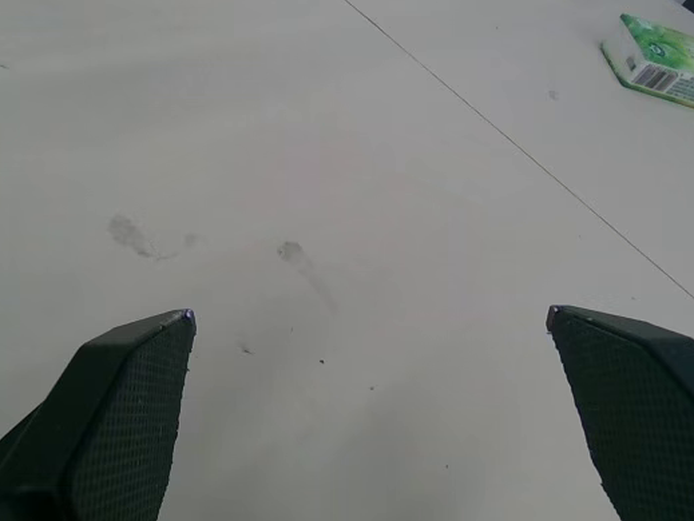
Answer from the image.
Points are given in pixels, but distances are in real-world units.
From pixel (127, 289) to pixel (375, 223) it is 9.4 cm.
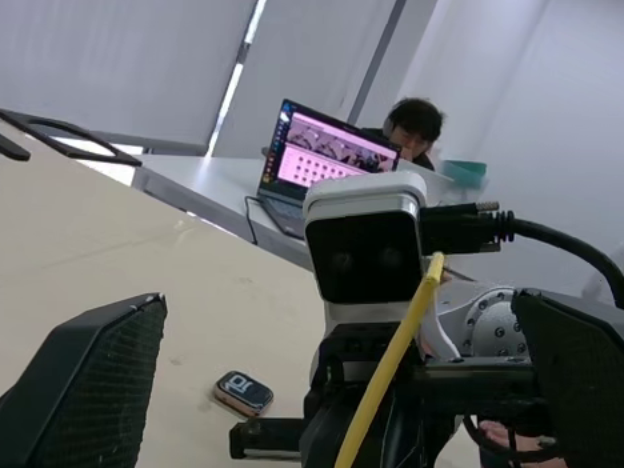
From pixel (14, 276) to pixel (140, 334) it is 38.1 cm.
